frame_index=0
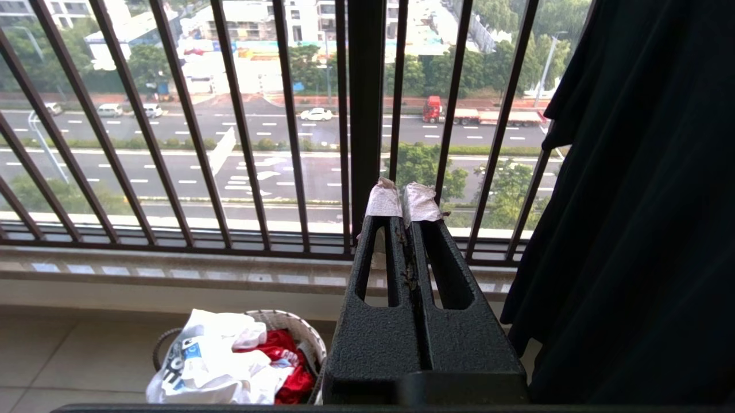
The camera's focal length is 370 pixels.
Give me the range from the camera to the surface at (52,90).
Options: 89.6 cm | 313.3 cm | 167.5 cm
89.6 cm
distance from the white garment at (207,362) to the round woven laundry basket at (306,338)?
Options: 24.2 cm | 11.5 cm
24.2 cm
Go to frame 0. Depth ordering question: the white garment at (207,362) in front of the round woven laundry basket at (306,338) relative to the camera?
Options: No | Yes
Yes
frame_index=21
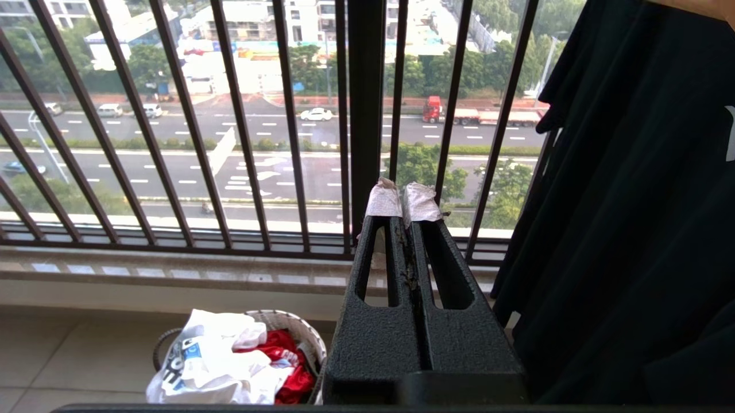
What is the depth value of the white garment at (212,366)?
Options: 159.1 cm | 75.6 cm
75.6 cm
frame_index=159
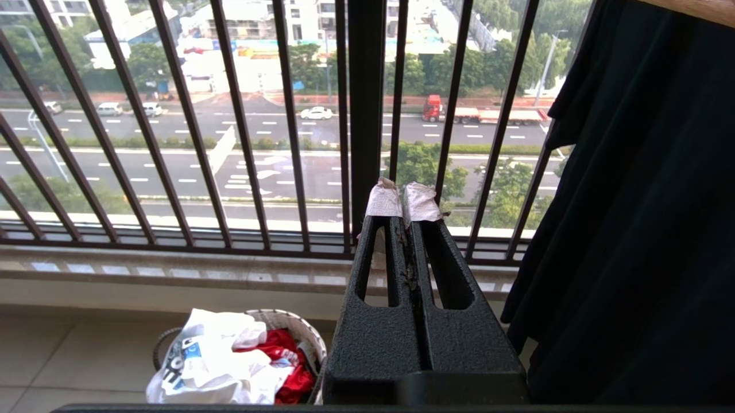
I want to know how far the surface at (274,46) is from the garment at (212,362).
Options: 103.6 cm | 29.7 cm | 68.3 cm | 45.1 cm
68.3 cm
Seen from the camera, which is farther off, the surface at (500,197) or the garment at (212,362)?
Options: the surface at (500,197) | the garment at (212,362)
the surface at (500,197)
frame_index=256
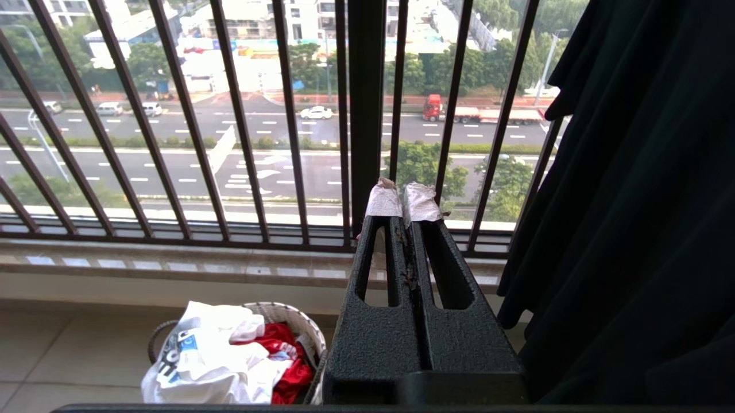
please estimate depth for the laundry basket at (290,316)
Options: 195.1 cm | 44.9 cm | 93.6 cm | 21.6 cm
93.6 cm
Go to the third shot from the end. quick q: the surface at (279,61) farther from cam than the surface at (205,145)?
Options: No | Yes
No
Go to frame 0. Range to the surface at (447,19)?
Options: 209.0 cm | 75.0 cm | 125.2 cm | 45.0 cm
75.0 cm
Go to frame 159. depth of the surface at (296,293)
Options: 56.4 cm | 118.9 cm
118.9 cm
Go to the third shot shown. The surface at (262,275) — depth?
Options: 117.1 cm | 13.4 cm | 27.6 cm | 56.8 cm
117.1 cm
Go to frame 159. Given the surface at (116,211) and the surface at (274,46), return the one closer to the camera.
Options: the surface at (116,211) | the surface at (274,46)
the surface at (274,46)
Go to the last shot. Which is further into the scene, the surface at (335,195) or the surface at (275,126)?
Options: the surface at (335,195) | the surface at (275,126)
the surface at (335,195)
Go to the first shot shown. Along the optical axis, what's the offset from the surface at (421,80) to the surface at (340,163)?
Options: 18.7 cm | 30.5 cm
18.7 cm
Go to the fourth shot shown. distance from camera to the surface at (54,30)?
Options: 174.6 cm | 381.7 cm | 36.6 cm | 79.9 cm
79.9 cm
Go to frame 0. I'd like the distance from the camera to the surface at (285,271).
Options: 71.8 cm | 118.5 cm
118.5 cm
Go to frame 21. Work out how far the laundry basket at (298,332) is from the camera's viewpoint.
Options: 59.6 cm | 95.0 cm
95.0 cm
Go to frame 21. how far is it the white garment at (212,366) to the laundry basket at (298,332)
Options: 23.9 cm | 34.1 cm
23.9 cm
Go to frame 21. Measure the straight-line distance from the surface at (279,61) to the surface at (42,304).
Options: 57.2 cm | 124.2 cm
124.2 cm
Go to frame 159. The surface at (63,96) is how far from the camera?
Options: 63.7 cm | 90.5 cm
90.5 cm
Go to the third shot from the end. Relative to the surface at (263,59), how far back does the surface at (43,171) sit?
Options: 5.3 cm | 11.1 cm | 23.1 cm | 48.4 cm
23.1 cm
